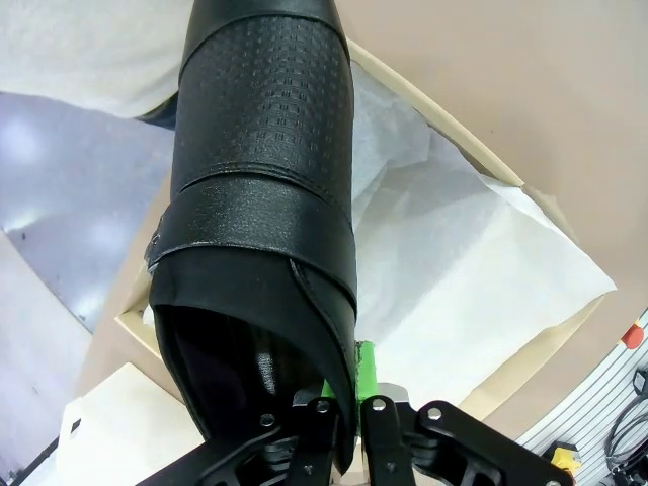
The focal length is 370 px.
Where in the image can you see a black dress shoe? x=264, y=182
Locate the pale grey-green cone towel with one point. I can't answer that: there isn't a pale grey-green cone towel in the photo.
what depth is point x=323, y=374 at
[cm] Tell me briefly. Estimated at 9.8 cm.
